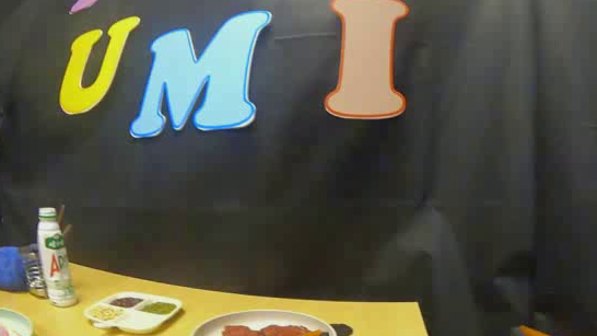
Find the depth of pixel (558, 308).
about 19.8in
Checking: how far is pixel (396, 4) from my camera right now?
about 27.5in
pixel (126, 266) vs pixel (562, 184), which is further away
pixel (126, 266)
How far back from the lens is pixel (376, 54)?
about 27.4in
